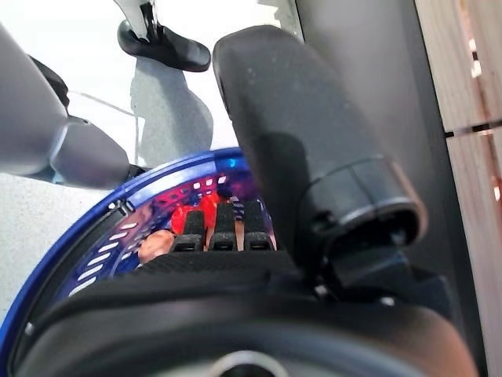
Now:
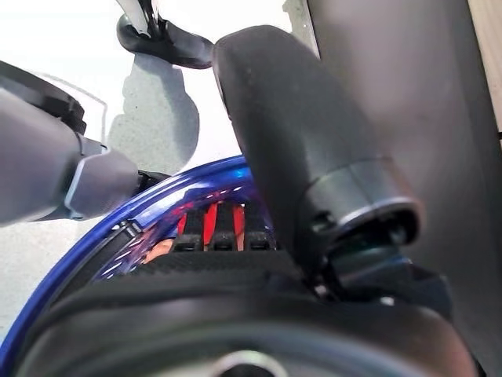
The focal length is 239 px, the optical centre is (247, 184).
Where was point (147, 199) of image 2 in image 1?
[139, 182]
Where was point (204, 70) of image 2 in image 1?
[202, 73]
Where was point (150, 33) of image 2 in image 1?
[149, 38]
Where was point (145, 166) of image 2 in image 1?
[142, 161]
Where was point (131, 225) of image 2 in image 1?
[124, 204]
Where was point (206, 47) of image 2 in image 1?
[202, 51]
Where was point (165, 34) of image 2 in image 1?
[163, 39]
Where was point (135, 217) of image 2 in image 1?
[128, 198]
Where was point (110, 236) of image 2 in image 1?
[106, 214]
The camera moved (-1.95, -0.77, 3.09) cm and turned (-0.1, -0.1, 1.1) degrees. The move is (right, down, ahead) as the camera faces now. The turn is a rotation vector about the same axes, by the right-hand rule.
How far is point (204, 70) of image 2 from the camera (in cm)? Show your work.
In image 1: (202, 73)
Lens distortion: small
With the camera's turn undone = (202, 73) rotated by (0.1, 0.1, -1.1) degrees = (200, 73)
Parallax in x = 200 - 204 = -4 px, too small to triangulate
Depth by eye ≈ 51.2 cm
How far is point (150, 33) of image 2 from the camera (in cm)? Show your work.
In image 1: (149, 38)
Lens distortion: small
With the camera's turn undone = (149, 38) rotated by (0.1, 0.1, -1.1) degrees = (147, 39)
Parallax in y = 39 - 33 = 6 px, too small to triangulate
Depth by eye ≈ 44.5 cm
